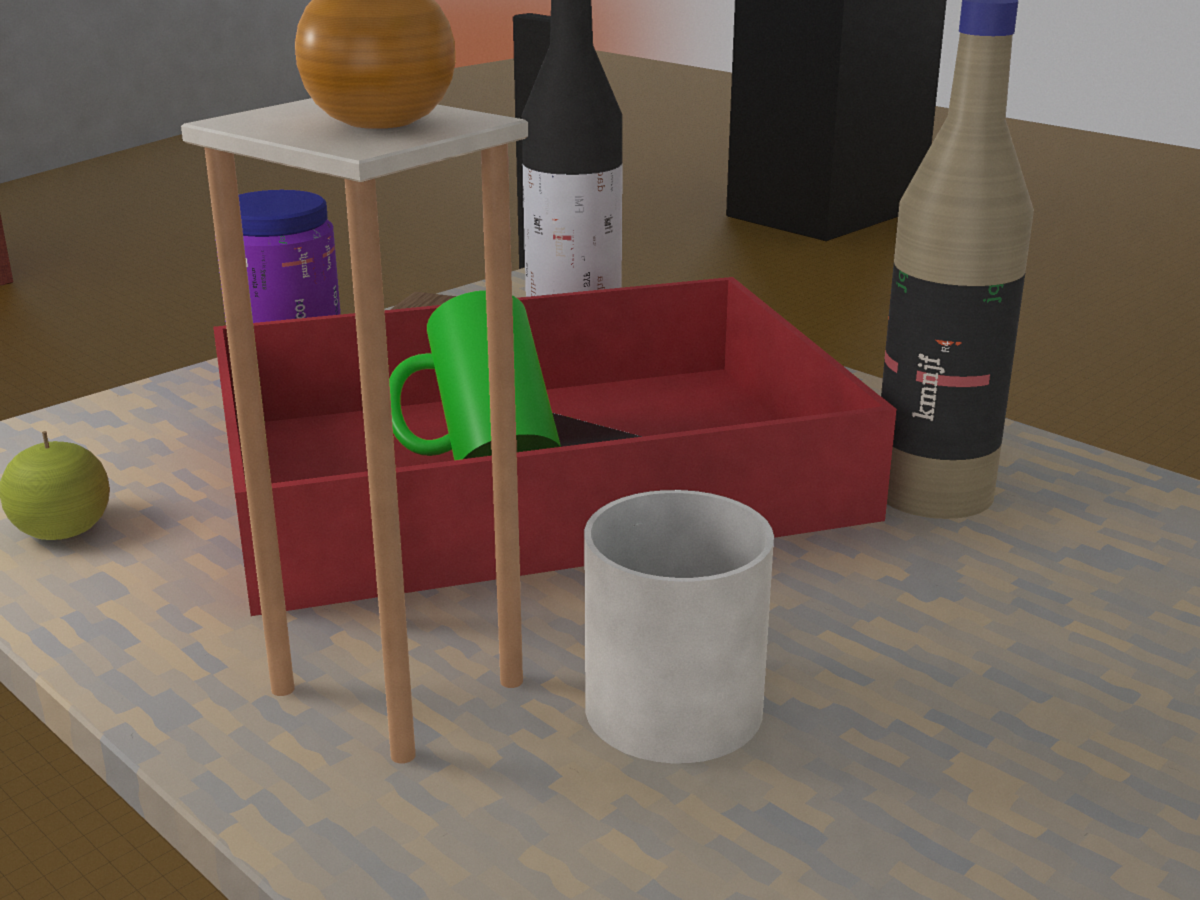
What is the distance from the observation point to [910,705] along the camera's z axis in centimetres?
66.9

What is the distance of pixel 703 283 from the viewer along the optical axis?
3.355 ft

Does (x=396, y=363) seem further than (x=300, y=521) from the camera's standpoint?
Yes

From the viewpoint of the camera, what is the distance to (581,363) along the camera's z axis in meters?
1.021

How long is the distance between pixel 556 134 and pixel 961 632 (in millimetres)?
481

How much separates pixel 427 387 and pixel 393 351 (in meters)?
0.038

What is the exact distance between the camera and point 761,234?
3.960 meters

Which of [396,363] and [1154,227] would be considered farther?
[1154,227]

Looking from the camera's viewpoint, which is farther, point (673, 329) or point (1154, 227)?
point (1154, 227)

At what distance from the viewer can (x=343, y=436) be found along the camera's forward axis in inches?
37.22

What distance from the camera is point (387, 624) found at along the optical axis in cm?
59.7

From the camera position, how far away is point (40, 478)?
2.582ft

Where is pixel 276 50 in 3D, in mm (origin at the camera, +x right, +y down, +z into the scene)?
(-1303, -1609, 5522)

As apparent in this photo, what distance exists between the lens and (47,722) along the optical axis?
69.8 cm

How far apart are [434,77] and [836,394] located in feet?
1.368

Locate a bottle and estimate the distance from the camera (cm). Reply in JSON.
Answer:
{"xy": [959, 286], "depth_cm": 78.0}

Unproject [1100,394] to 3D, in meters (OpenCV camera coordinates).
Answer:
(1.055, -0.117, 2.890)

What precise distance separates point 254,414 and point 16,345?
280.8cm
